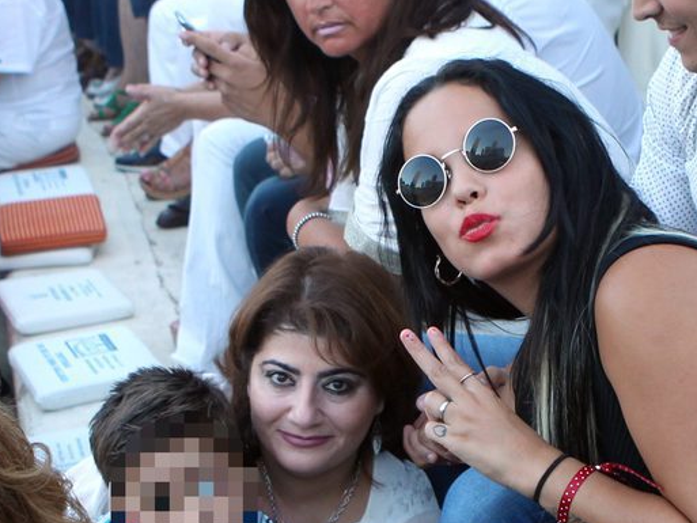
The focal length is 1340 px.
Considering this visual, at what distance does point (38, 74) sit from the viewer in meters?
5.44

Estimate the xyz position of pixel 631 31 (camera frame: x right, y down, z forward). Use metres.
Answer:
(0.93, -0.76, 4.35)

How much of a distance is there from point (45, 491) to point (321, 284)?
0.94m

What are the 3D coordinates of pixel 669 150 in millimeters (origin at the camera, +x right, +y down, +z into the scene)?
(564, -196, 2320)

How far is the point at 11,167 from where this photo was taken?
546 cm

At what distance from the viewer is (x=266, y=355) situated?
2252 millimetres

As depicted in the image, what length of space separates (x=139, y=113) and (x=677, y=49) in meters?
1.76

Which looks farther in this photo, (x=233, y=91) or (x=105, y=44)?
(x=105, y=44)

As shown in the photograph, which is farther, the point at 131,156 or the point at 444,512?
the point at 131,156

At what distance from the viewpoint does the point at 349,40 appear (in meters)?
2.89

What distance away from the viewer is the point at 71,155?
5.59m

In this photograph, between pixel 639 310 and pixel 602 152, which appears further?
pixel 602 152

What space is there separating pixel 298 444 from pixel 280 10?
1.20 metres

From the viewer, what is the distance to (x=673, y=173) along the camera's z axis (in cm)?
232

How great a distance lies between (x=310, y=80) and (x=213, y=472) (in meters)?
1.26

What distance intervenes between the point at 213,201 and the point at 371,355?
1.58 meters

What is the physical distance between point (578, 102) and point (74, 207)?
10.3ft

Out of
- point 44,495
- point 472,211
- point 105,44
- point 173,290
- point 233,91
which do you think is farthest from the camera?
point 105,44

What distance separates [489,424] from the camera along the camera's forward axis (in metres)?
1.65

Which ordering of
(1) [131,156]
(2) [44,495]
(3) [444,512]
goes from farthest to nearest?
(1) [131,156] > (3) [444,512] > (2) [44,495]

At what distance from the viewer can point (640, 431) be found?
4.97ft

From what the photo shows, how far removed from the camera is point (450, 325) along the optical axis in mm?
2044

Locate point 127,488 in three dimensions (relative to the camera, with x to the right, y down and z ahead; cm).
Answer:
(-34, 35, 208)
